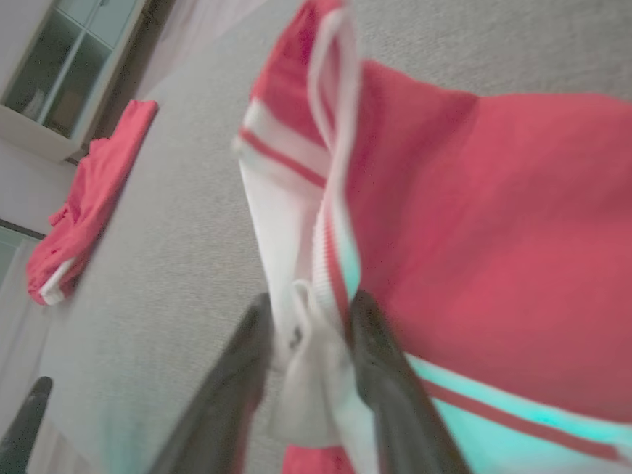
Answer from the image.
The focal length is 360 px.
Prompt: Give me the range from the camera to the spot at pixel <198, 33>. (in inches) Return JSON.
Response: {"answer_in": 70.2}

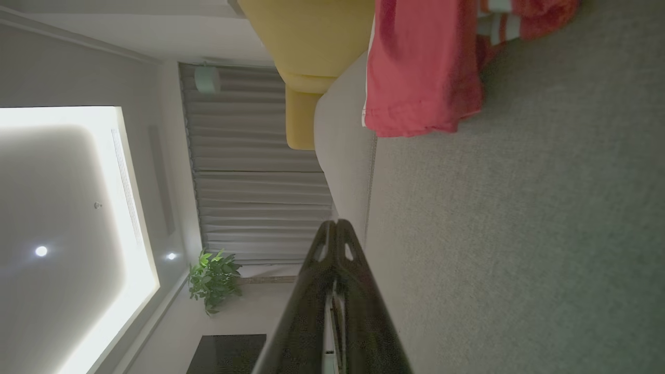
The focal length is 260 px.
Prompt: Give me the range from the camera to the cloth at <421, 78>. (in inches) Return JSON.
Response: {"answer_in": 5.8}

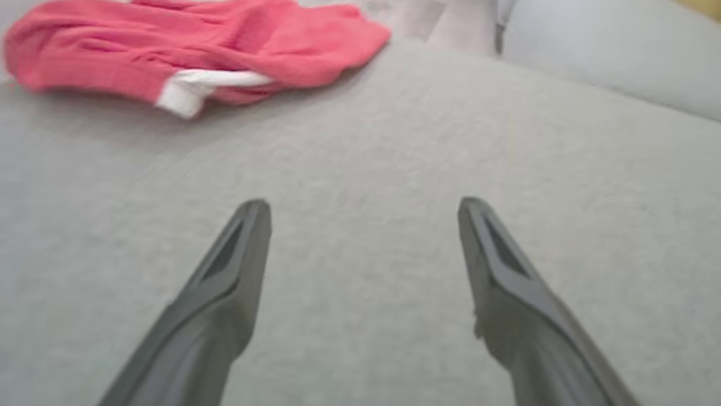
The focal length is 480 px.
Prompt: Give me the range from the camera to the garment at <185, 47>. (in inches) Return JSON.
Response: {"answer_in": 10.0}

